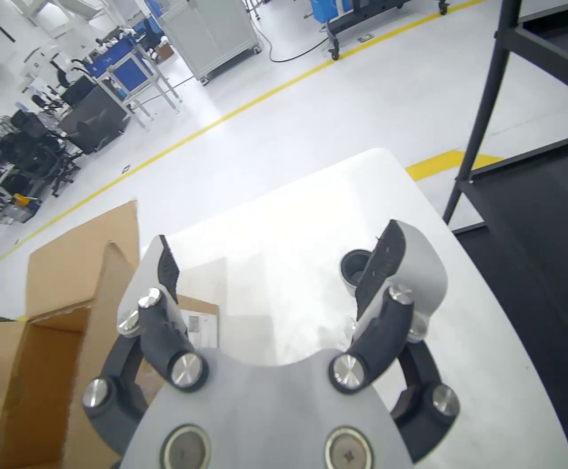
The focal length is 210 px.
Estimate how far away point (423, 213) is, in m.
0.316
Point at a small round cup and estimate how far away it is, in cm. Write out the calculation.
Position in the image: (353, 268)
Opposite edges: (345, 285), (359, 249)
Span in pixels = sqrt((359 - 345)^2 + (285 - 249)^2) = 39 px
Physical span ≈ 4.8 cm
Depth = focal length * physical span / span in pixels = 210 * 4.8 / 39 = 25.8 cm
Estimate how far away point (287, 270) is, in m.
0.366
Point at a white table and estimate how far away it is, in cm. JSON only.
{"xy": [288, 208], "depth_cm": 42.8}
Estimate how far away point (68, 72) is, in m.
3.039
